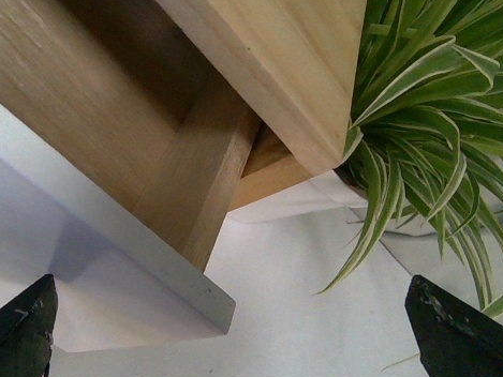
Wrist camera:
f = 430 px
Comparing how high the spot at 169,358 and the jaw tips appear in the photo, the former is lower.
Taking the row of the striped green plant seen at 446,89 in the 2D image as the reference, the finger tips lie below it.
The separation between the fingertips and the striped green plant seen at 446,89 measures 21 cm.
